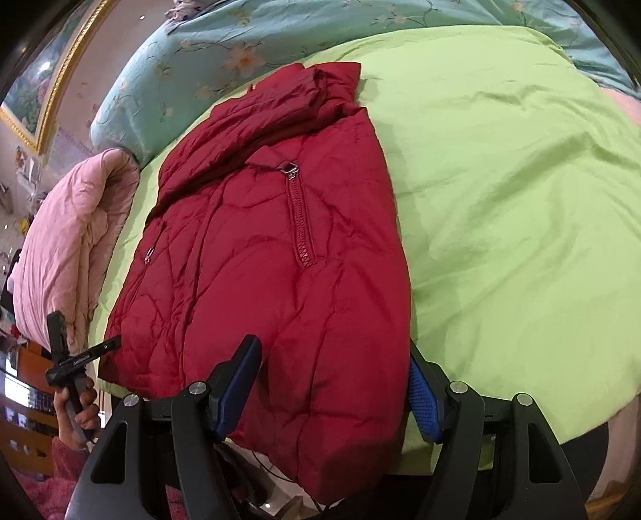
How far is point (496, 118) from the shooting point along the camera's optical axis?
181 millimetres

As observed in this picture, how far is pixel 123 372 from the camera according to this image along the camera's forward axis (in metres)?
0.259

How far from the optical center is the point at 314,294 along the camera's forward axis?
135mm

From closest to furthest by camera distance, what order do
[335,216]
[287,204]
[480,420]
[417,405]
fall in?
[480,420] → [417,405] → [335,216] → [287,204]

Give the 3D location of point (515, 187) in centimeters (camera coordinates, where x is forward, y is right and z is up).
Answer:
(13.4, 14.1, 6.4)

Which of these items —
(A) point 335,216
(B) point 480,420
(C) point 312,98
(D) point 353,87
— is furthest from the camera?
(D) point 353,87

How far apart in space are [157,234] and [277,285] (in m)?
0.353

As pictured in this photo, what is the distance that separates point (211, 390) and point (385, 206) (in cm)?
14.1

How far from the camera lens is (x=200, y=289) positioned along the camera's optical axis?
23.6 cm

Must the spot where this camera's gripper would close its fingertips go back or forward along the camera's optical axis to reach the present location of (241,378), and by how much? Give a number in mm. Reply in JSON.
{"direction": "back", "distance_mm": 42}

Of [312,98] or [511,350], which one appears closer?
[511,350]

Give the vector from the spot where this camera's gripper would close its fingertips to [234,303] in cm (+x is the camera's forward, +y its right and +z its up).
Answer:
(4.0, -6.6, 1.5)

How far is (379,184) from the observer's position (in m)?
0.166

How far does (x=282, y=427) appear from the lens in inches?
3.86

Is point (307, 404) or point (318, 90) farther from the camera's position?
point (318, 90)

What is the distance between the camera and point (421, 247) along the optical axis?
0.156 metres

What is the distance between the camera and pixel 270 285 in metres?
0.161

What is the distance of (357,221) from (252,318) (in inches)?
3.56

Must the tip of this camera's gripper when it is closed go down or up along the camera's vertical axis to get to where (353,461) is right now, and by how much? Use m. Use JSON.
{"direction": "down", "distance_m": 0.039}

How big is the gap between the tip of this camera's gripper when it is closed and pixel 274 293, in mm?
49

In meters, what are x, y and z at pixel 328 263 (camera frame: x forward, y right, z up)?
(0.145, 0.003, 0.006)

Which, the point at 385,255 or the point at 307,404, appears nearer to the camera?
the point at 307,404

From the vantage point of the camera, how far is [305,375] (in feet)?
0.335

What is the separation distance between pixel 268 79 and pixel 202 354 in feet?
1.754

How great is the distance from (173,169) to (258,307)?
0.418 meters

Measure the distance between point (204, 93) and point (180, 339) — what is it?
2.150ft

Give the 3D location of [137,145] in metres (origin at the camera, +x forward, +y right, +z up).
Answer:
(0.583, -0.651, 0.446)
